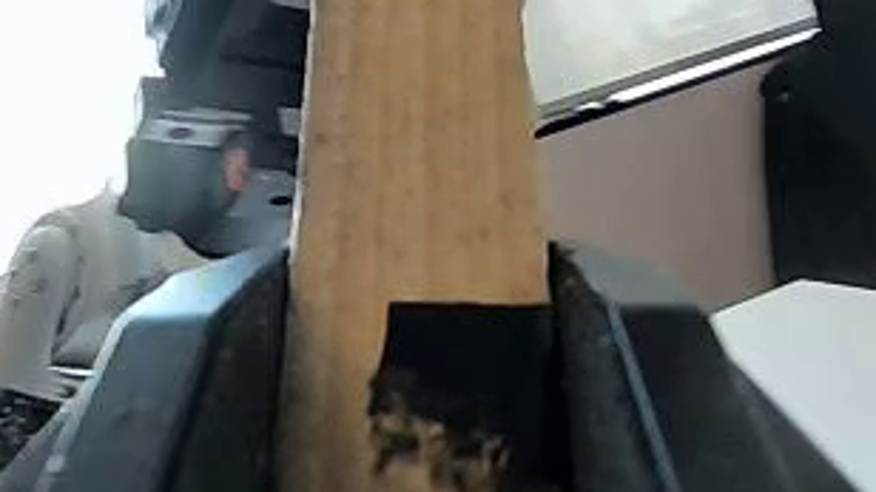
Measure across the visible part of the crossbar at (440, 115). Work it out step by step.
Physical size ≈ 2.8 cm
Edges: (302, 124), (532, 110)
Size in pixels = sqrt((532 - 302)^2 + (124 - 110)^2) = 230 px
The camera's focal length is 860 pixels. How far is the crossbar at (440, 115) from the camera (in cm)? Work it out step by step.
Depth = focal length * physical size / size in pixels = 860 * 2.8 / 230 = 10.5 cm
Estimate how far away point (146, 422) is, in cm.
6.7
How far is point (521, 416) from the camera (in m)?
0.084
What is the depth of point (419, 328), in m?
0.089
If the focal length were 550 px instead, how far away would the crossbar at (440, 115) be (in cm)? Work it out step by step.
Depth = focal length * physical size / size in pixels = 550 * 2.8 / 230 = 6.7 cm
